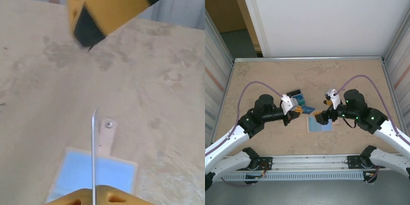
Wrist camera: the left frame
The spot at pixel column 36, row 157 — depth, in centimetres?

38.3

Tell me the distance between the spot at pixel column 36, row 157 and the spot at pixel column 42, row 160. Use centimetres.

1.1

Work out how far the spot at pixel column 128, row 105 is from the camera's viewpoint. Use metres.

0.461

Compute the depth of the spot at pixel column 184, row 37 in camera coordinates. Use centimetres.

61.5

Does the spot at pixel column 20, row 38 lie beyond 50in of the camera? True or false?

false

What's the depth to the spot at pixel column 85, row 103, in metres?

0.459

